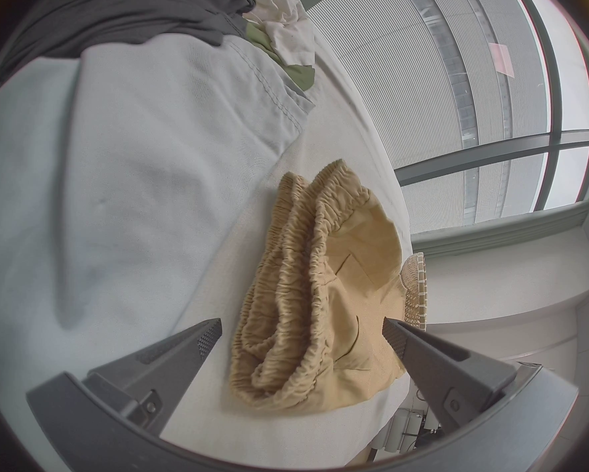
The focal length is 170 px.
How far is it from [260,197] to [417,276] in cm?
49.6

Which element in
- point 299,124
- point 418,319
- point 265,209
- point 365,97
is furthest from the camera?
point 365,97

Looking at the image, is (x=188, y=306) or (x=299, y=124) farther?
(x=299, y=124)

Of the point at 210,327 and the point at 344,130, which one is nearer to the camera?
the point at 210,327

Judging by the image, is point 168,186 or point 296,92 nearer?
point 168,186

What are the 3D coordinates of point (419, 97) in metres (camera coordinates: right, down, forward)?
(0.800, -0.896, 0.757)

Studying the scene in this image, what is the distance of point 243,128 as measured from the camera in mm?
109

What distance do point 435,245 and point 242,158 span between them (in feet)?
6.835

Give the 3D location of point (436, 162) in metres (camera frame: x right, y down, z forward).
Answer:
(1.120, -0.583, 1.045)

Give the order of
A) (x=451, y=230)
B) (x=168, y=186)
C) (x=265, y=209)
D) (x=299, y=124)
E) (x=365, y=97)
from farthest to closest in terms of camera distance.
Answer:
(x=451, y=230) > (x=365, y=97) > (x=299, y=124) > (x=265, y=209) > (x=168, y=186)

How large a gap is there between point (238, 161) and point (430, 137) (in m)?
1.489

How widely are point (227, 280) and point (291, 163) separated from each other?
4.88 inches

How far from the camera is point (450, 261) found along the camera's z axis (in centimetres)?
150.7

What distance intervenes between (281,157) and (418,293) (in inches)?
19.14

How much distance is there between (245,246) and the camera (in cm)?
11.3

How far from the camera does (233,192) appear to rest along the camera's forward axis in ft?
0.342

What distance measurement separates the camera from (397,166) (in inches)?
48.91

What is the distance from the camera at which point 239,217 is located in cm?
11.2

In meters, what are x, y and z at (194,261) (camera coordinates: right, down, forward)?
(-0.051, 0.013, 0.081)

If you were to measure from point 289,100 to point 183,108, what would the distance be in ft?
0.394

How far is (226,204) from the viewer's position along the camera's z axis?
10.0 centimetres

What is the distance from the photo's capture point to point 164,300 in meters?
0.064

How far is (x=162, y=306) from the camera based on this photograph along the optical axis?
0.063 metres
